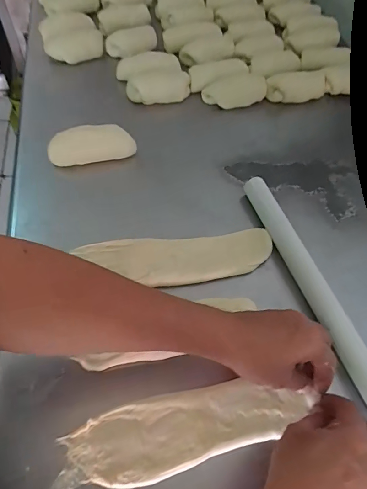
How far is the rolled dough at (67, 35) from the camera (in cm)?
69.6
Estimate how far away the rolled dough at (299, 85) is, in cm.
66.6
